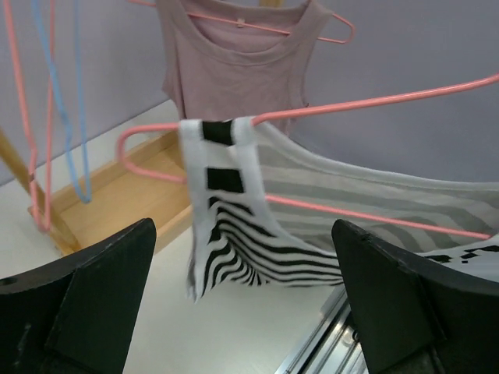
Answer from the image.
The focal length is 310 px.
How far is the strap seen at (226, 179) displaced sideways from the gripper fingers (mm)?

Looks like 14 millimetres left.

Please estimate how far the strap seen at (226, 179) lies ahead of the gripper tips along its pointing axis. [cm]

Estimated 5.2 centimetres.

